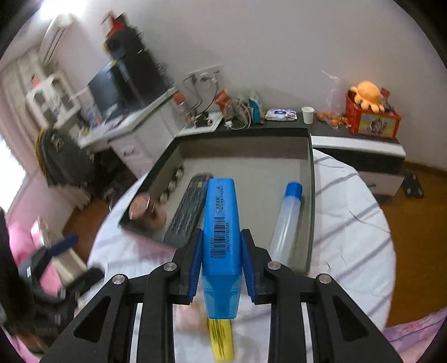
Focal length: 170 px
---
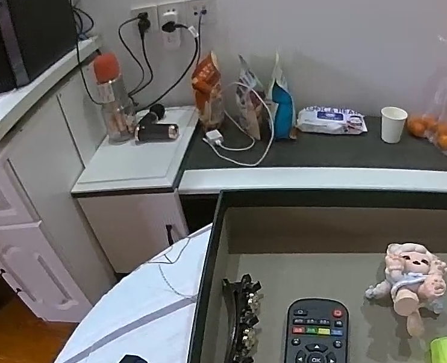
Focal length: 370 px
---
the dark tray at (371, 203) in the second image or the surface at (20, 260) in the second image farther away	the surface at (20, 260) in the second image
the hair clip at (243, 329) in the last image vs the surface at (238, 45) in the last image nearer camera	the hair clip at (243, 329) in the last image
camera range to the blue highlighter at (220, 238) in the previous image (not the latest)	4 in
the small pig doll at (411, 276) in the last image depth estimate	9 in
